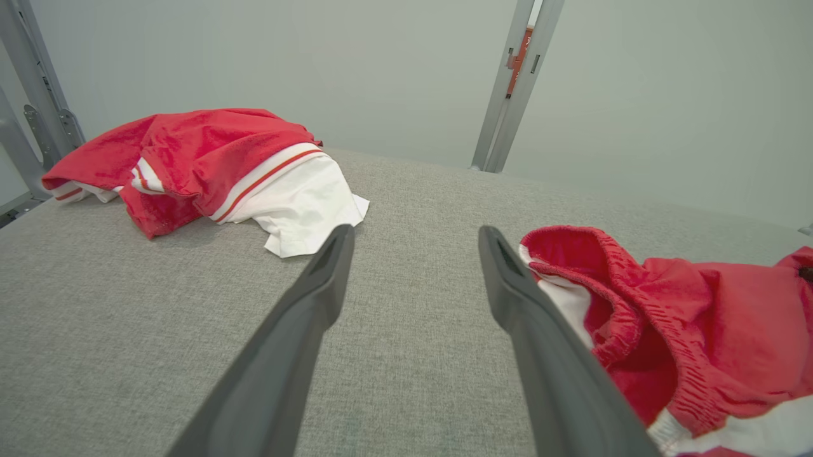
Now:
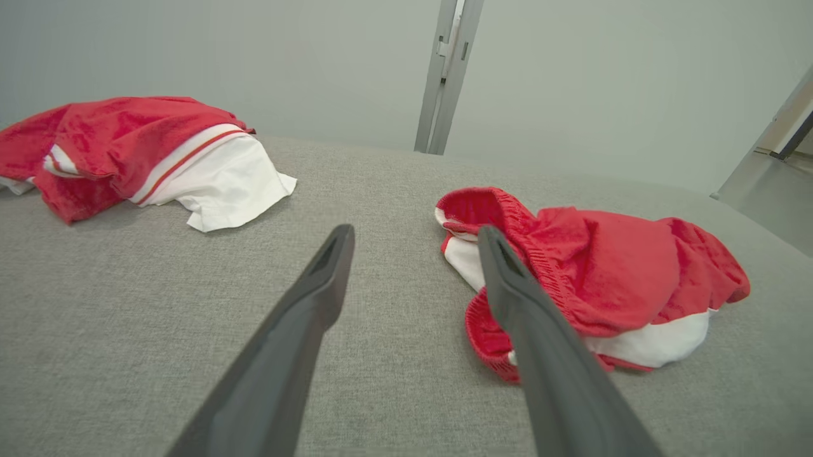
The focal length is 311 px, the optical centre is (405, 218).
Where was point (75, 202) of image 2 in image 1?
[157, 217]
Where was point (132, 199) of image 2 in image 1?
[212, 217]
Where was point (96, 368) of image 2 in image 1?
[175, 408]
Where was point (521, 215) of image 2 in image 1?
[628, 263]
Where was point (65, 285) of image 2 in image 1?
[145, 308]
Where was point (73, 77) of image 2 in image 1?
[153, 81]
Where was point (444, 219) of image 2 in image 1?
[529, 258]
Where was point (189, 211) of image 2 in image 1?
[266, 232]
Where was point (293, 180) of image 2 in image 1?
[366, 202]
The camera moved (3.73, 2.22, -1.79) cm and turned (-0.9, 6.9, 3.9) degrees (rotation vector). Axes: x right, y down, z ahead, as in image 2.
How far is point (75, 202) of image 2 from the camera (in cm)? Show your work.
Match in image 1: (157, 217)
Lens distortion: too large to triangulate
Estimated depth ≈ 22.9 cm
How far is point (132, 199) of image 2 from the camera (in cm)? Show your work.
Match in image 1: (212, 217)
Lens distortion: too large to triangulate
Estimated depth ≈ 24.5 cm
